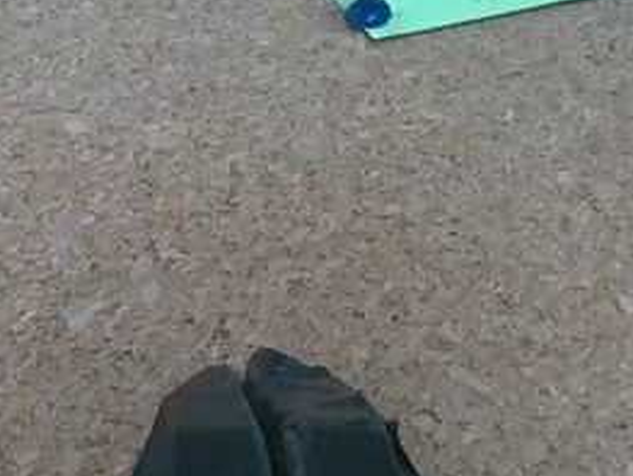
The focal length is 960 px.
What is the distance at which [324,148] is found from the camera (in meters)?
0.140

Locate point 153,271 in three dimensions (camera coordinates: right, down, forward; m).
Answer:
(-0.021, 0.004, 0.119)

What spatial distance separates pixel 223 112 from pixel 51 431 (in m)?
0.060

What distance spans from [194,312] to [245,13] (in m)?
0.067

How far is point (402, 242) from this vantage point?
0.129m

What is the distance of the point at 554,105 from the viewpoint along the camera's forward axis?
154mm

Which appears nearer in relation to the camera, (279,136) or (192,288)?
(192,288)

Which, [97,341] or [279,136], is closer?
[97,341]

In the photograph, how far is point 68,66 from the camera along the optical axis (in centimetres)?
14.7

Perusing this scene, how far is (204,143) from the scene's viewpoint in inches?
5.43

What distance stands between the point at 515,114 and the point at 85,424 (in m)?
0.083

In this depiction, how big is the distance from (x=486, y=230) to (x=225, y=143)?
38 millimetres

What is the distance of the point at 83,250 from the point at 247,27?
0.056m

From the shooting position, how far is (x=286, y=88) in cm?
14.9

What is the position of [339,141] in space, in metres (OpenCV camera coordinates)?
(0.003, -0.014, 0.142)

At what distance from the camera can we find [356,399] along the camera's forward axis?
0.088 m

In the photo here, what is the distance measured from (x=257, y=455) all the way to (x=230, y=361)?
0.035 meters

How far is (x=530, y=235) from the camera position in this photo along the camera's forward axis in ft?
0.436

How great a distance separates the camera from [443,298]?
122 mm

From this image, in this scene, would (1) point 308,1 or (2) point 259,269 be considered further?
(1) point 308,1

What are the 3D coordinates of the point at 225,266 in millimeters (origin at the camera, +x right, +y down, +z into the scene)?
(-12, 4, 121)

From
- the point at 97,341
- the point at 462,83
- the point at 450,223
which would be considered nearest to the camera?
the point at 97,341

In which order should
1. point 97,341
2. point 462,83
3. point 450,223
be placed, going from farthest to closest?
1. point 462,83
2. point 450,223
3. point 97,341
